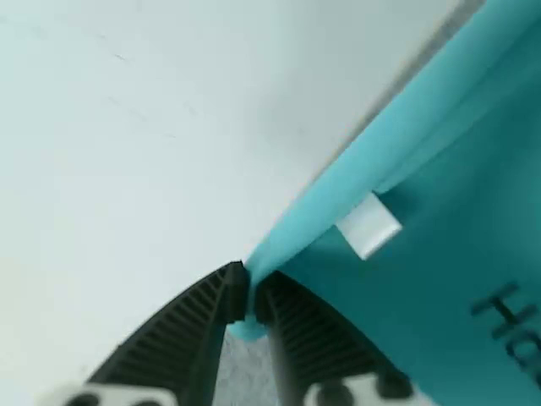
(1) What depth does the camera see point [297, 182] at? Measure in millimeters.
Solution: It's 277 mm away.
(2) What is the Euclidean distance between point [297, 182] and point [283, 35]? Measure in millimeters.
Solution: About 101 mm apart.
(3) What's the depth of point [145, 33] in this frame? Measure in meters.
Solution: The camera is 0.269 m from point [145, 33].
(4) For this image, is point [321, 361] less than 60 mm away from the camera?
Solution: no
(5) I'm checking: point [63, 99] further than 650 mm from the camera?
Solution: no
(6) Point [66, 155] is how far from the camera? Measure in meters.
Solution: 0.288 m from the camera.
